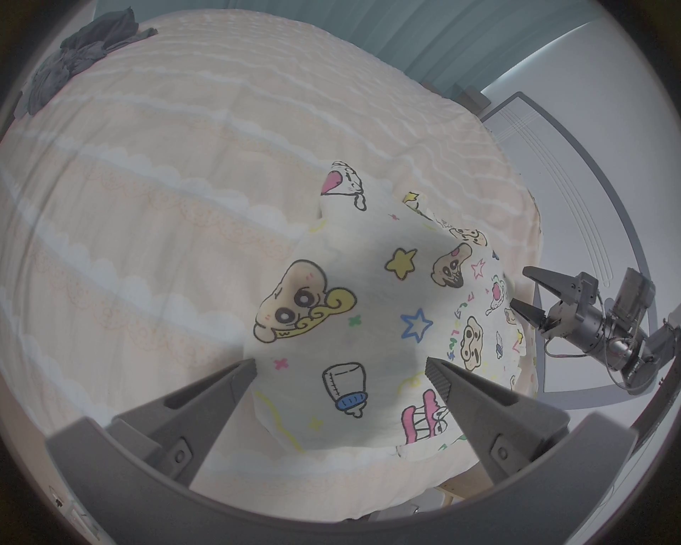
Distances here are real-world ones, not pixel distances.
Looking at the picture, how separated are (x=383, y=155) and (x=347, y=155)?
60 mm

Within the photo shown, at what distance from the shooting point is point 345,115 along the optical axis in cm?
19.7

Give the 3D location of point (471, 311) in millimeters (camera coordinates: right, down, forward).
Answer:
(120, 35, 143)

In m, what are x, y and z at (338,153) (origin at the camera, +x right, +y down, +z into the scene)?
(-0.001, -0.122, 0.168)

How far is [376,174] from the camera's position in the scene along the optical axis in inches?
7.14

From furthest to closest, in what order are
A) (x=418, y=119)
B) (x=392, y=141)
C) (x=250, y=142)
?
1. (x=418, y=119)
2. (x=392, y=141)
3. (x=250, y=142)

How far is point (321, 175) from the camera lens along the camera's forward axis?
0.492 feet

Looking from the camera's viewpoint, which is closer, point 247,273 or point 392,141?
point 247,273

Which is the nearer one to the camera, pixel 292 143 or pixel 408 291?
pixel 408 291

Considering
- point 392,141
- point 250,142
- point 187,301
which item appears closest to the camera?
point 187,301

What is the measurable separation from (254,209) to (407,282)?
109mm

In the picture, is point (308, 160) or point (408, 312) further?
point (308, 160)

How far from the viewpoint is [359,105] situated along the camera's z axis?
227mm

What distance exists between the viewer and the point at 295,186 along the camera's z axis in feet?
0.438

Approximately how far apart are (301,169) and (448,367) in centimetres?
17.2

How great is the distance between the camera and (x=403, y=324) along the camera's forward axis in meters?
0.103

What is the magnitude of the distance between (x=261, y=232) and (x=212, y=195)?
0.045m

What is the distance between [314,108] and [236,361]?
10.39 inches

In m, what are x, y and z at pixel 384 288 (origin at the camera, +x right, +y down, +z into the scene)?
(0.025, 0.009, 0.102)

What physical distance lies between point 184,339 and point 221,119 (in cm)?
18.1

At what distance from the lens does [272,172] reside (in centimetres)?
12.7

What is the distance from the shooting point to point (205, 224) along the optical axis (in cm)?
9.5

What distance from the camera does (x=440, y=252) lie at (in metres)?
0.121
